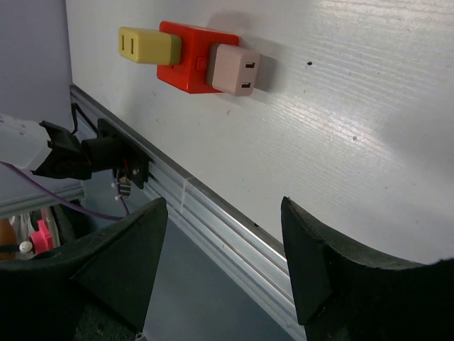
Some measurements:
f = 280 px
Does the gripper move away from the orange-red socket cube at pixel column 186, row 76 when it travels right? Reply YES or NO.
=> YES
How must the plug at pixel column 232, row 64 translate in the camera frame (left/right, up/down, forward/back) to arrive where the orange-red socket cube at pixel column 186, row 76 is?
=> left: 43 millimetres, then down: 5 millimetres, then forward: 18 millimetres
